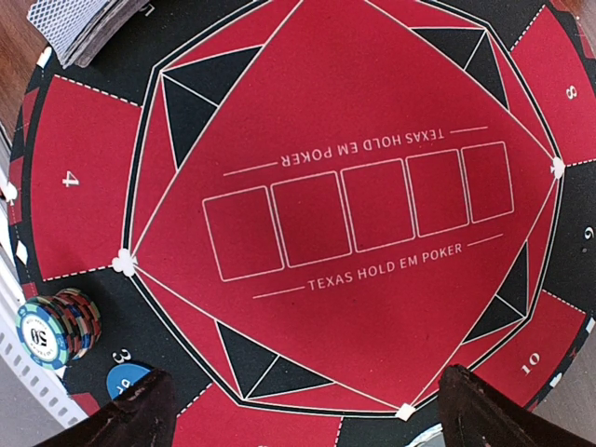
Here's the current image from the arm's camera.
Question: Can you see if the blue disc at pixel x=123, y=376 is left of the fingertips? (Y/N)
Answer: Y

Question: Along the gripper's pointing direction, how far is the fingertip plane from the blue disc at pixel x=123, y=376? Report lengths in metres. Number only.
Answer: 0.049

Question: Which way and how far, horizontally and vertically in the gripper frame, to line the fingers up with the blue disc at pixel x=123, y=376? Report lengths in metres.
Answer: left 0.117, down 0.071

